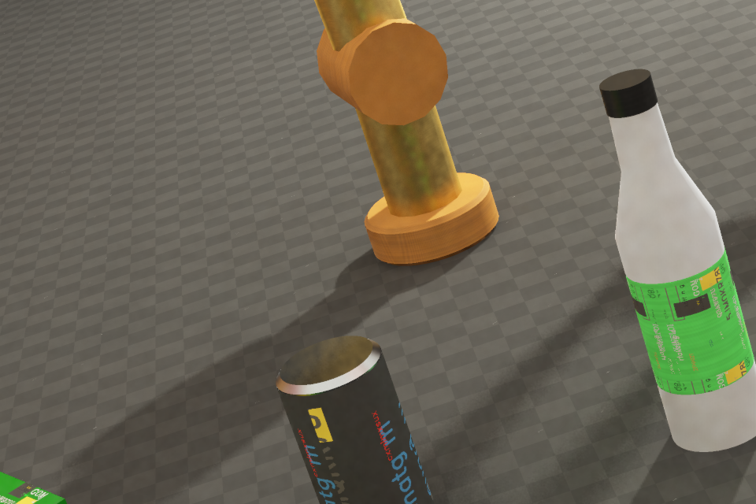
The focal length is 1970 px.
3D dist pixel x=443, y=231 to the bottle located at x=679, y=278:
45 cm
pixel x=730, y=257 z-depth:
142 cm
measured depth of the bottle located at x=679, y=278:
113 cm
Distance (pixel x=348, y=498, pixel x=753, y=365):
25 cm
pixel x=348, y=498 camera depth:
117 cm
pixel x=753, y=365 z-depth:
118 cm
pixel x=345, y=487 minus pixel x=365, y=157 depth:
-70 cm
